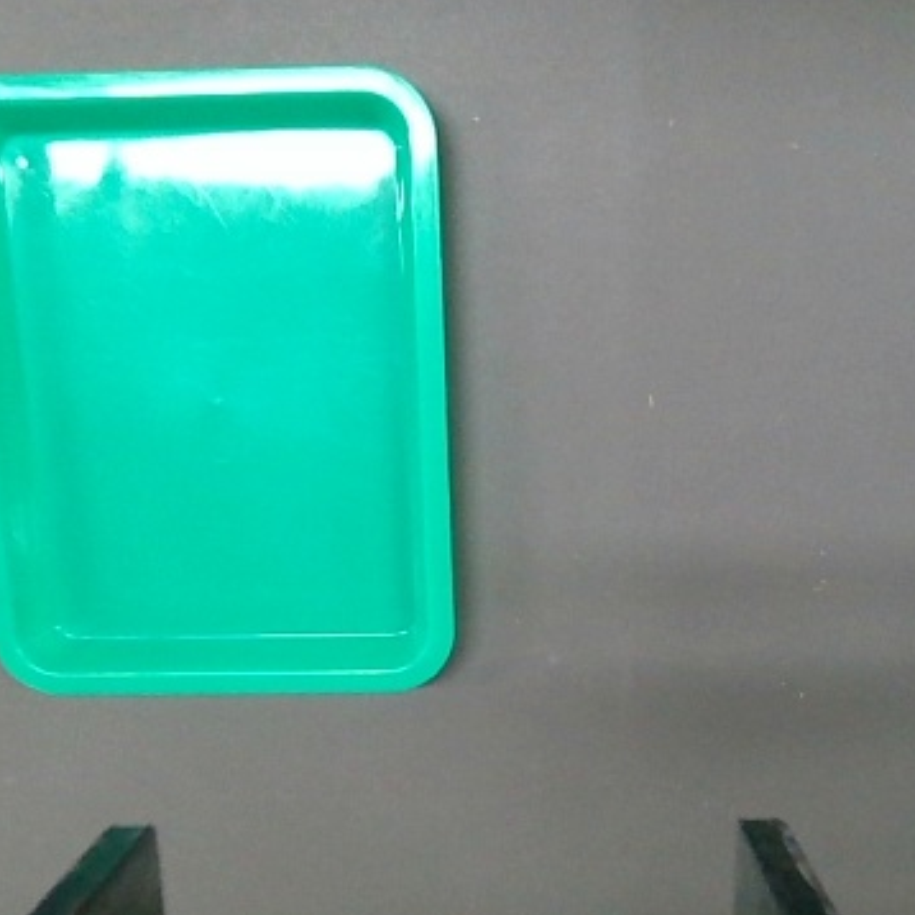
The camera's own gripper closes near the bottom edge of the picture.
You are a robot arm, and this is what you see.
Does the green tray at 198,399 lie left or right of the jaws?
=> left
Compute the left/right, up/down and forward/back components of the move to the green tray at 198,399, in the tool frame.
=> left 16.7 cm; up 9.2 cm; forward 39.9 cm
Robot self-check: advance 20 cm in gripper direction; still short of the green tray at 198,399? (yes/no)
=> yes
